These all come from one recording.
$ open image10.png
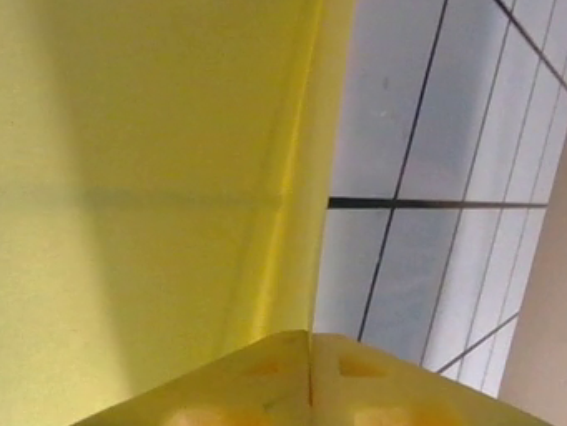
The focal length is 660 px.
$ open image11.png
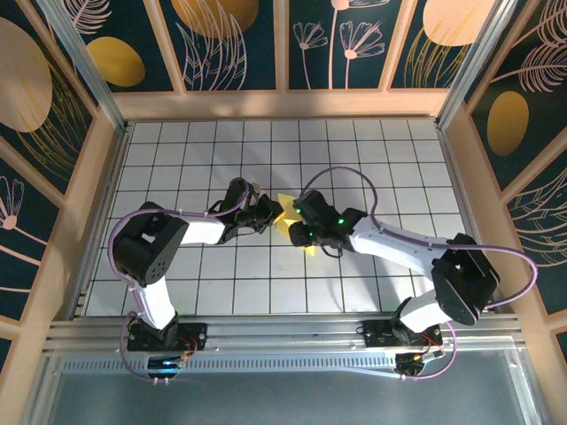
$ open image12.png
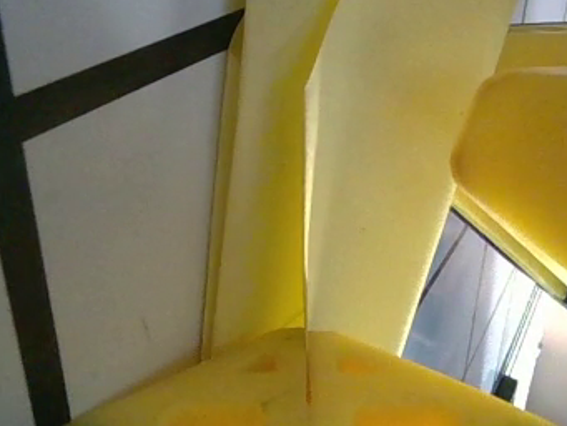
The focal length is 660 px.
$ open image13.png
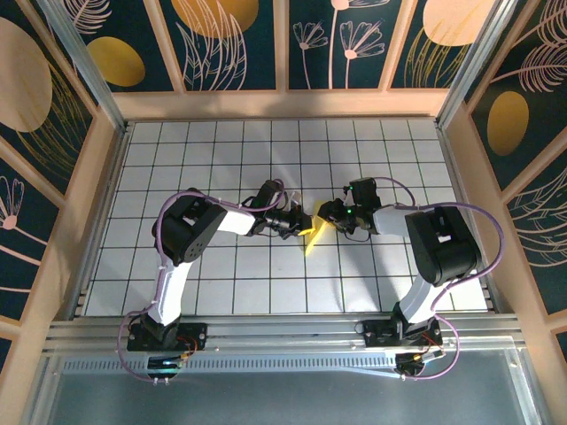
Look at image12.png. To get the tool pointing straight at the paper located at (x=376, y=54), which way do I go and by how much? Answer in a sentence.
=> The end effector points straight at the paper located at (x=376, y=54) after shifting 0.4 inches right and 1.6 inches up.
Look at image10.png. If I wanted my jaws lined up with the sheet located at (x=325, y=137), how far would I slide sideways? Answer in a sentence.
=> The side offset from the fingertips to the sheet located at (x=325, y=137) works out to 0.3 inches right.
